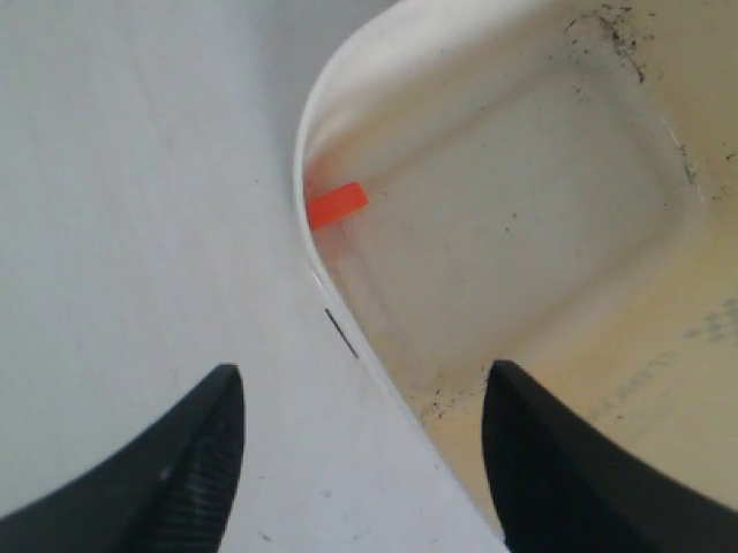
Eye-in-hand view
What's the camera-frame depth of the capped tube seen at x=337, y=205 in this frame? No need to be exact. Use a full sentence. The camera is separated from the capped tube seen at x=337, y=205 by 28 centimetres.
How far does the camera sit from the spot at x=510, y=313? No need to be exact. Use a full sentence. The camera is separated from the spot at x=510, y=313 by 31 centimetres.
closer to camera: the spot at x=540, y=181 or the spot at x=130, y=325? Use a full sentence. Between the spot at x=130, y=325 and the spot at x=540, y=181, the nearer to the camera turns out to be the spot at x=130, y=325.
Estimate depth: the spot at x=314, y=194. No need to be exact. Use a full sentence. The camera sees the spot at x=314, y=194 at a depth of 28 centimetres.
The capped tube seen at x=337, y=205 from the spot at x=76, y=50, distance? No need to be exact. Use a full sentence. The straight-line distance between the capped tube seen at x=337, y=205 and the spot at x=76, y=50 is 14 centimetres.
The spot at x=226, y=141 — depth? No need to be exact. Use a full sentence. In this image, the depth of the spot at x=226, y=141 is roughly 28 centimetres.
